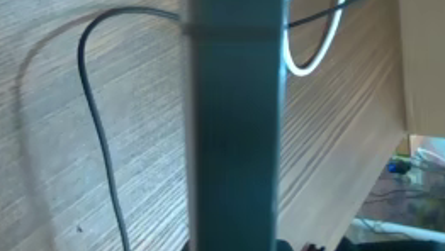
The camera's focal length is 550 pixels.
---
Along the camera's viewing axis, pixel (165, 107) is 16.9 in out.
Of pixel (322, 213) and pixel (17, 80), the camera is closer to pixel (17, 80).
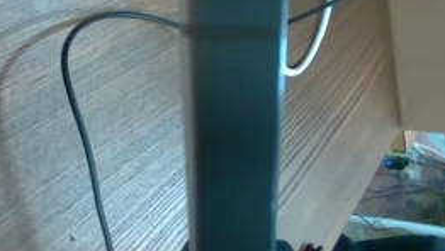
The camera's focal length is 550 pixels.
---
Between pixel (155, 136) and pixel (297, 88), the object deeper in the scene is pixel (297, 88).
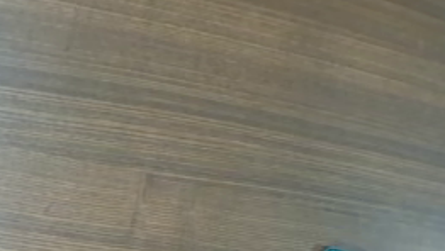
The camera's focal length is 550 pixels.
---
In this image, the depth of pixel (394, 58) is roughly 18.6 in.
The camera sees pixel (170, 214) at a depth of 15.8 in.
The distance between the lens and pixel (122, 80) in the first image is 15.4 in.
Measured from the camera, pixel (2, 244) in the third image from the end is 12.9 in away.
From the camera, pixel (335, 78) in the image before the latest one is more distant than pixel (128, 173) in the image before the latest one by 11.7 in.
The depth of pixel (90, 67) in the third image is 15.7 in.
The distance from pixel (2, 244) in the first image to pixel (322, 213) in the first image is 17.6 in.
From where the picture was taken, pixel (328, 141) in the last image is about 17.4 in away.
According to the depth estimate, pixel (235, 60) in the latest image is 16.9 in from the camera.
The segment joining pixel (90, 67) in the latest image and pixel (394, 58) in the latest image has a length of 10.1 in.
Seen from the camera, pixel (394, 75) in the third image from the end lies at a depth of 34.7 in.
